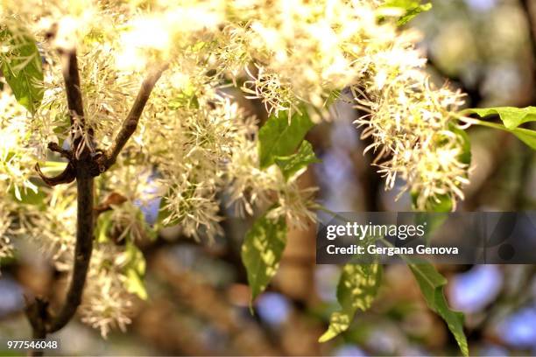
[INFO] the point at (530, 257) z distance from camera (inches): 33.7
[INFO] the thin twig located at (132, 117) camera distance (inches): 25.1
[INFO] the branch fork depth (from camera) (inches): 27.1
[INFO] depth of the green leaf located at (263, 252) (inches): 32.5
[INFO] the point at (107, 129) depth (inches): 26.4
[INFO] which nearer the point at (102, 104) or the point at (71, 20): point at (71, 20)
